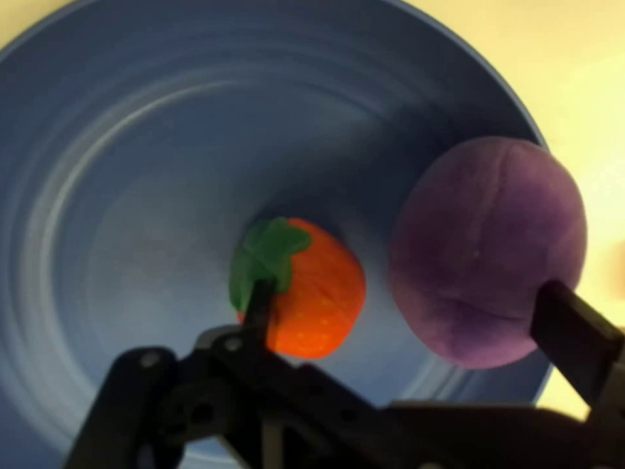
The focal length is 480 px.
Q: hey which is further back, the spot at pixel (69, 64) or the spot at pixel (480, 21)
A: spot at pixel (480, 21)
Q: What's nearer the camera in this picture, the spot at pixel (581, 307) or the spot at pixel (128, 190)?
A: spot at pixel (581, 307)
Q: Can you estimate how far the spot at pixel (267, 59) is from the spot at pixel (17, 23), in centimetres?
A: 9.1
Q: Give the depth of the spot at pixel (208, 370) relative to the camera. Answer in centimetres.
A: 11.3
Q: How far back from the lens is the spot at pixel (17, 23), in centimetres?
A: 17.3
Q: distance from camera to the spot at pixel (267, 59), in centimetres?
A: 18.1
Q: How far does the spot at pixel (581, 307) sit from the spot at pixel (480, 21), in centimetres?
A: 11.6
